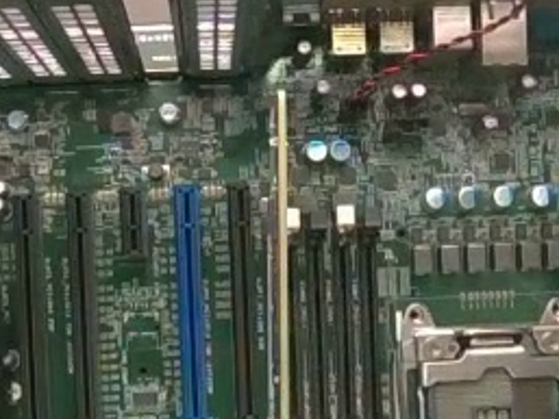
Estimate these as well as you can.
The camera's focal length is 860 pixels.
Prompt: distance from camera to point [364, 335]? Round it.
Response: approximately 13 inches

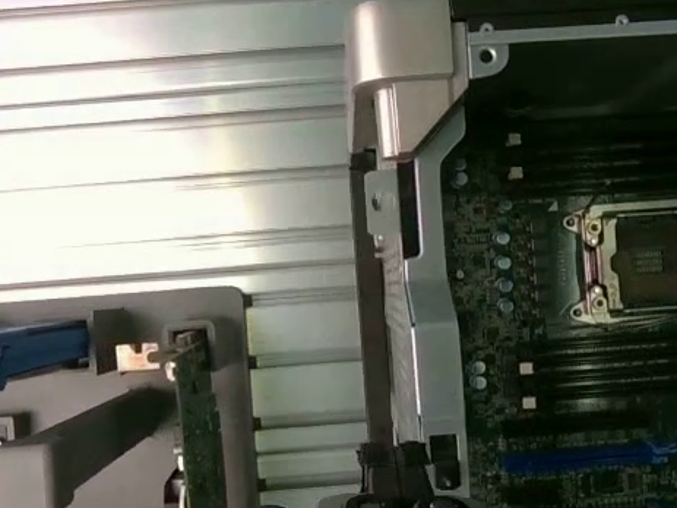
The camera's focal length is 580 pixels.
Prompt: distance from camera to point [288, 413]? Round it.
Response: approximately 14 inches

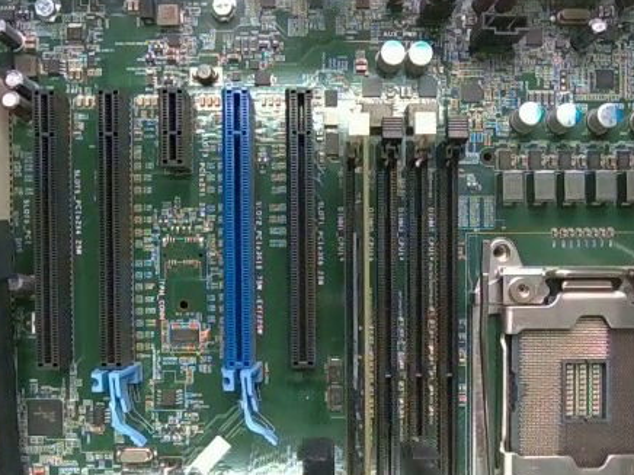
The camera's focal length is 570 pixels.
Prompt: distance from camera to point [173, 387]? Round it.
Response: approximately 8 inches

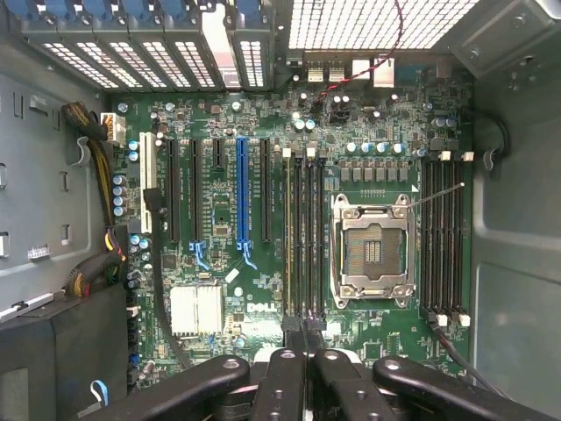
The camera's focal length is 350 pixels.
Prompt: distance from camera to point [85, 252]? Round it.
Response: approximately 11 inches

